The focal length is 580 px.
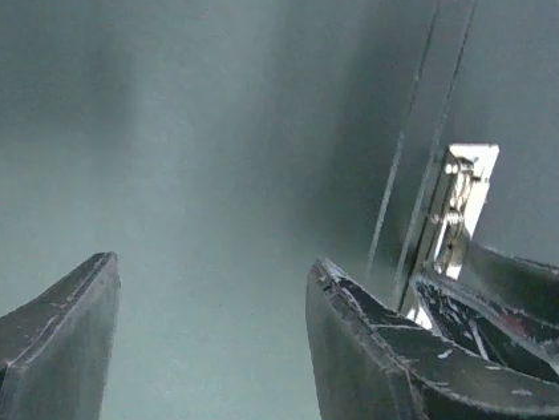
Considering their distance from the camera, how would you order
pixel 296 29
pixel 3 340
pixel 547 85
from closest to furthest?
pixel 3 340 → pixel 296 29 → pixel 547 85

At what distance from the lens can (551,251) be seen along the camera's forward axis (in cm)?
33.8

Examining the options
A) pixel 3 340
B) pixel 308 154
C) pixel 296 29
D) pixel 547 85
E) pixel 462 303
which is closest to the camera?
pixel 3 340

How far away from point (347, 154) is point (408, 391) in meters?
0.17

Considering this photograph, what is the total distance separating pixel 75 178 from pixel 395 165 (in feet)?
0.45

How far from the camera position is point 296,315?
0.890ft

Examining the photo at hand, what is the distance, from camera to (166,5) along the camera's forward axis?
0.595 feet

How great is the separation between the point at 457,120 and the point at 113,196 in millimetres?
153

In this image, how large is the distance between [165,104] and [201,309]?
92 millimetres

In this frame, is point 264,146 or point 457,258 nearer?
point 264,146

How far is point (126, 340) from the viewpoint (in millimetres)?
234

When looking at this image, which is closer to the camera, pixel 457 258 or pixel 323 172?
pixel 323 172

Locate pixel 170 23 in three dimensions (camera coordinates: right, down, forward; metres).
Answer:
(-0.036, -0.061, 0.185)

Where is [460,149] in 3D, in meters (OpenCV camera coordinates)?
(0.080, -0.027, 0.268)

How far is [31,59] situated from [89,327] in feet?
0.33

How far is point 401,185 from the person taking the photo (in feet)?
0.86

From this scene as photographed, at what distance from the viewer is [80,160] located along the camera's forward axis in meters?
0.19

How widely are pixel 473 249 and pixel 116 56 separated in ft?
0.65

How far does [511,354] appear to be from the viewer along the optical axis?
0.23 metres

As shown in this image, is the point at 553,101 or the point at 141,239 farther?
the point at 553,101

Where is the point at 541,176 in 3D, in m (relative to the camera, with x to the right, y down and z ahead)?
(0.129, -0.017, 0.304)

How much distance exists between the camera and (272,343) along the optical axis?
273 mm

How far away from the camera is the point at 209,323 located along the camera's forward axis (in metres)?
0.25
